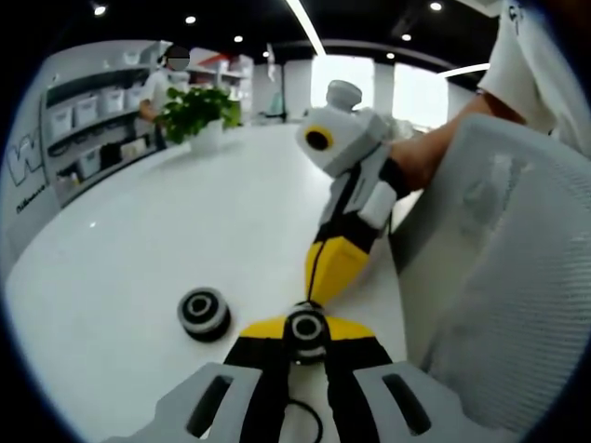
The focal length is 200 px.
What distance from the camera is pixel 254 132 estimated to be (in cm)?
112.1

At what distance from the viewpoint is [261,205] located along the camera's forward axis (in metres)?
0.30

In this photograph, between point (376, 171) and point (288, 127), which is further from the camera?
point (288, 127)

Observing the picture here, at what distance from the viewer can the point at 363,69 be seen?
3600mm

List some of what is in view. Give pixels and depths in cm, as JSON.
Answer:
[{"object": "small metal wheel", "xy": [306, 330], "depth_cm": 11.4}, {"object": "potted plant", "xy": [203, 109], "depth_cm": 57.1}]

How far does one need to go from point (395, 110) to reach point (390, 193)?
5.25 m

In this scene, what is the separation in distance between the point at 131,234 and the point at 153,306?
176 mm

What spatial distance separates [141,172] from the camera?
1.923 ft

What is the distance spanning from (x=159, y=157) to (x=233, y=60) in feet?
12.08

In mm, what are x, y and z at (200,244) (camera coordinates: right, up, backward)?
(-117, -28, -223)

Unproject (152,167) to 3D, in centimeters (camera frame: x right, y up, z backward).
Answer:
(-59.1, 22.6, -63.7)

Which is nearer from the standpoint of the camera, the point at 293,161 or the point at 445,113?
the point at 293,161

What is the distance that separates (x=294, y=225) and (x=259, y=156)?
1.289 ft

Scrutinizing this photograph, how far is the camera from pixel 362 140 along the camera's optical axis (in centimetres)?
14.7

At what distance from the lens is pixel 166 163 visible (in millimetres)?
643

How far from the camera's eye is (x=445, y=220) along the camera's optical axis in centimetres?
16.5

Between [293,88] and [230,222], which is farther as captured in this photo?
[293,88]

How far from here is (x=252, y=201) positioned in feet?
1.03
